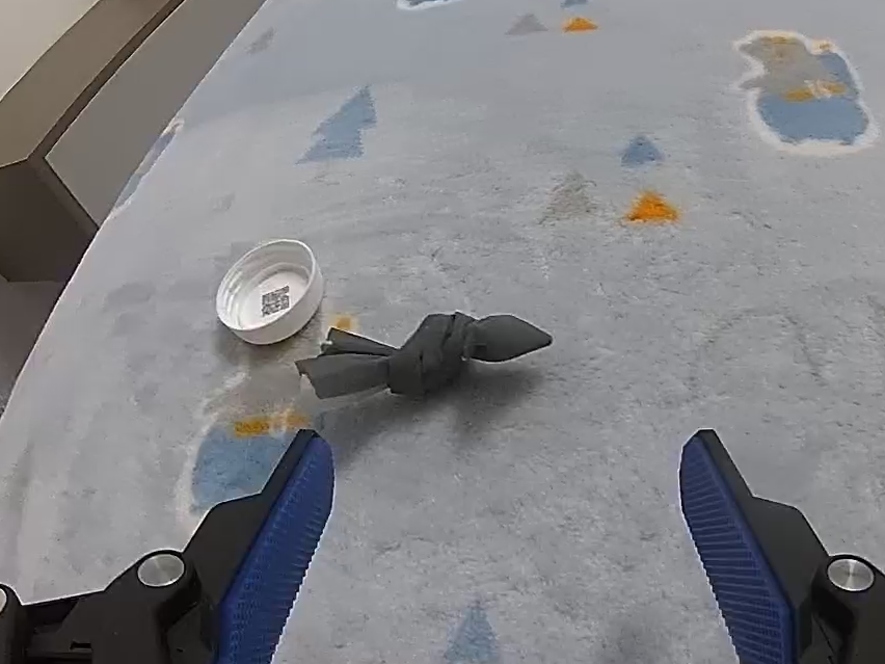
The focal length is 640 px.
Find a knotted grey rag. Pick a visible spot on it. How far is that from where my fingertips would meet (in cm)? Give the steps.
Where the fingertips would meet: at (511, 473), depth ≈ 12.9 cm
Knotted grey rag: at (436, 368), depth ≈ 17.8 cm
Forward = object depth − fingertip depth = 17.8 − 12.9 = 4.9 cm
Right of the fingertips ≈ -2.1 cm
Down from the fingertips ≈ -1.7 cm
Total distance = √(forward² + right² + down²) = √(4.9² + (-2.1)² + (-1.7)²) = 5.6 cm
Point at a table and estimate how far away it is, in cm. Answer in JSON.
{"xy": [867, 316], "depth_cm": 16.8}
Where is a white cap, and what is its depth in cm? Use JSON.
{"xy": [270, 292], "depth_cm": 22.5}
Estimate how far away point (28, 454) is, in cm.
20.6
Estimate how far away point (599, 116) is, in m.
0.248
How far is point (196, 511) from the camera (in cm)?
17.6
